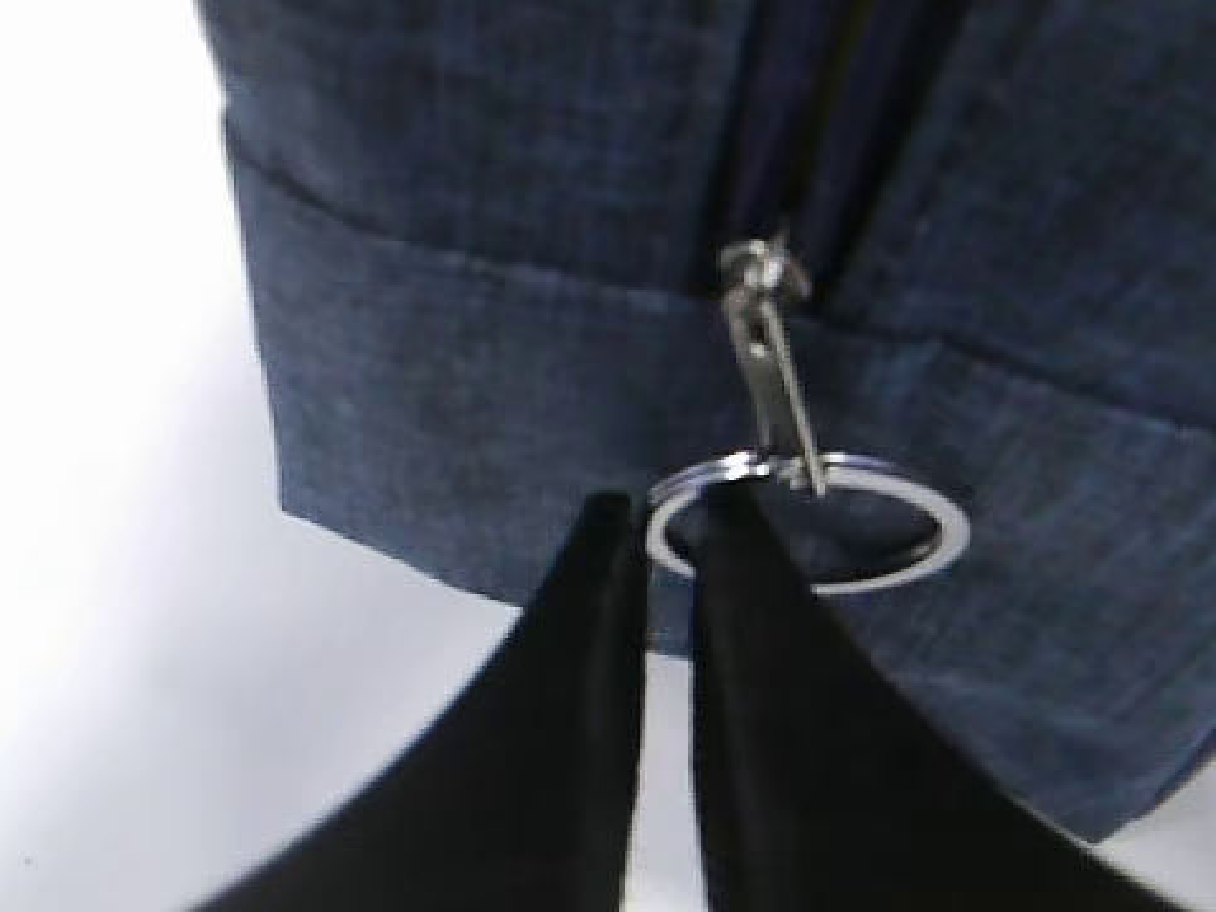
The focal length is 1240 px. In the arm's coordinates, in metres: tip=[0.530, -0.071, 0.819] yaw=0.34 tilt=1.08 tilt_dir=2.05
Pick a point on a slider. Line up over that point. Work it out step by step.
Slider: at (752, 275)
Spot straight below the gripper: (764, 768)
Error right in the picture ≈ 0.016 m
Error up in the picture ≈ 0.004 m
Picture right, in the arm's axes = (cos(yaw), sin(yaw)) = (cos(0.34), sin(0.34)) = (0.943, 0.333)
Picture up, in the arm's axes = (-sin(yaw), cos(yaw)) = (-0.333, 0.943)
Move = error right * picture right + error up * picture up = 0.016 * (0.943, 0.333) + 0.004 * (-0.333, 0.943) = (0.014, 0.009) m
Goal = tip + move = (0.530, -0.071) + (0.014, 0.009) = (0.544, -0.062) m
Distance to move = sqrt(0.014^2 + 0.009^2) = 0.017 m
Lined up before moving (within 0.02 m)? 0.017 < 0.02, so yes
